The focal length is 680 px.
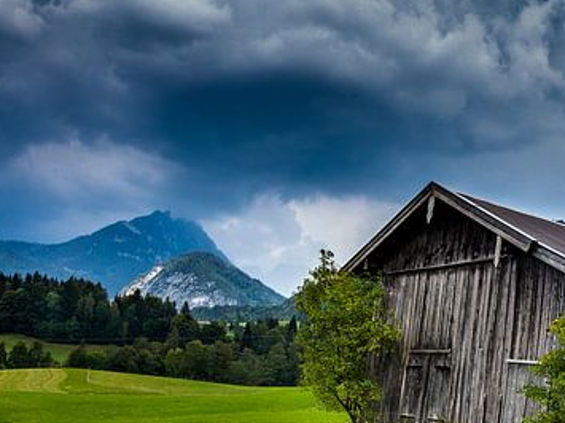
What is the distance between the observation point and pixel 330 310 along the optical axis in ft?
85.6

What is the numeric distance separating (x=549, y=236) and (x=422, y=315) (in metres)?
5.67

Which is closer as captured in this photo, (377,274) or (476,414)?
(476,414)

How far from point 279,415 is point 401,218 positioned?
2536 centimetres

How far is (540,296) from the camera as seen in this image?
68.3 feet

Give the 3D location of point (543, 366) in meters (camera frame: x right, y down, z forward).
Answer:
(7.30, 4.35, 18.12)

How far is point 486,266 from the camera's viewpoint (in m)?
23.3

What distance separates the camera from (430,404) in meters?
23.9

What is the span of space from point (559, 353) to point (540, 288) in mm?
3805

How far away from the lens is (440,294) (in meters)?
25.0

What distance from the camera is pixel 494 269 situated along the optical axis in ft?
74.8

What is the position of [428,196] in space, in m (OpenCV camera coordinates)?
(5.66, -0.56, 25.78)

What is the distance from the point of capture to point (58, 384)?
3060 inches

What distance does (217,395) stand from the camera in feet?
222

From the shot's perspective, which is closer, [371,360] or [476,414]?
[476,414]

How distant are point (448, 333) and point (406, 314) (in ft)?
8.59

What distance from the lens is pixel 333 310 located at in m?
26.0

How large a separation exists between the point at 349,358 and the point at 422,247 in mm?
5209

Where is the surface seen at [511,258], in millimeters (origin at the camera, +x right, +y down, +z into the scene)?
(7793, 1605, 22309)

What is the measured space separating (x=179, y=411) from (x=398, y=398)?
31.9 metres
